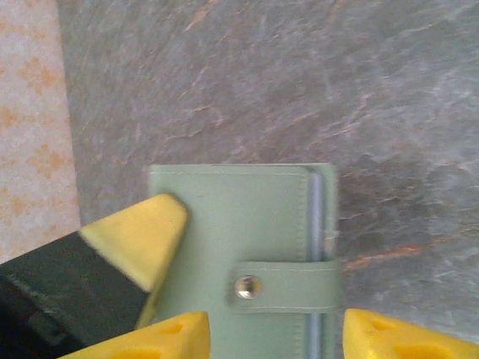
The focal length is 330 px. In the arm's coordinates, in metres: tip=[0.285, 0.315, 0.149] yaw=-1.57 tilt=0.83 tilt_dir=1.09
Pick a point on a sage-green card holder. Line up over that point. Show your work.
Sage-green card holder: pixel (242, 269)
Spot straight below the gripper: (433, 244)
Error right in the picture: about -0.039 m
Error up in the picture: about 0.002 m
Picture right, in the arm's axes = (cos(yaw), sin(yaw)) = (cos(-1.57), sin(-1.57)) = (0.001, -1.000)
Picture up, in the arm's axes = (-sin(yaw), cos(yaw)) = (1.000, 0.001)
Move = error right * picture right + error up * picture up = -0.039 * (0.001, -1.000) + 0.002 * (1.000, 0.001) = (0.002, 0.039) m
Target = tip + move = (0.285, 0.315) + (0.002, 0.039) = (0.287, 0.354) m
Length of the move = sqrt(0.002^2 + 0.039^2) = 0.039 m
Lined up before moving (within 0.02 m)? 0.039 >= 0.02, so no
